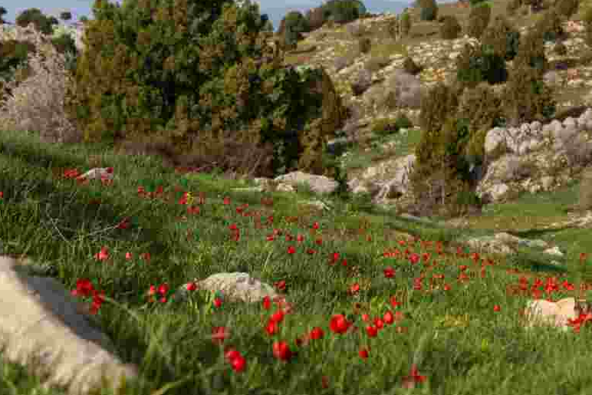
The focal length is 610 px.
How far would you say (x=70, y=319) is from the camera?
7.23 ft

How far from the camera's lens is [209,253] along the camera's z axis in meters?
5.28

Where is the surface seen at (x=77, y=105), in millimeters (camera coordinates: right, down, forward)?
(-10191, -4307, 29095)

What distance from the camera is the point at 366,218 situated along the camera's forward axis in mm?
11825

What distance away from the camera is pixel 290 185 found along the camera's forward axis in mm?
14793

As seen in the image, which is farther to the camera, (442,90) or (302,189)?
(442,90)

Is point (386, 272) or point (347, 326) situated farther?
point (386, 272)

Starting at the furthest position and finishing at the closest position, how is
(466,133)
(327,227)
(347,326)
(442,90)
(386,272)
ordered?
(442,90) → (466,133) → (327,227) → (386,272) → (347,326)

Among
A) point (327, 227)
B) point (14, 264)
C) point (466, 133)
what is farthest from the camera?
point (466, 133)

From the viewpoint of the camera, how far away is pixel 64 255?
4.13 meters

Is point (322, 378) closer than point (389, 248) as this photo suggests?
Yes

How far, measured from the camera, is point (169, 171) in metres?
11.9

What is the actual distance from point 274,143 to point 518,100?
2564 centimetres

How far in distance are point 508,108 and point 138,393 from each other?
48.7 meters

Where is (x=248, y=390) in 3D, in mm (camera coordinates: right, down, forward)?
(-153, 634, 2033)

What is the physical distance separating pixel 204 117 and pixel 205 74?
7.13 ft

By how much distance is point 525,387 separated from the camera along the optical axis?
236 cm

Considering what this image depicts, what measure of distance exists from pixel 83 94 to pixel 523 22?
61429mm

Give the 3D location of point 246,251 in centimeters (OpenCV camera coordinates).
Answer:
(-43, 48, 543)

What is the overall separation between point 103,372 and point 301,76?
1180 inches

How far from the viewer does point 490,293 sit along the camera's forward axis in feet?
19.0

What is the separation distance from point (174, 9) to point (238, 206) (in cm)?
2220

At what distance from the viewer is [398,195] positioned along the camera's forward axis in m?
40.5
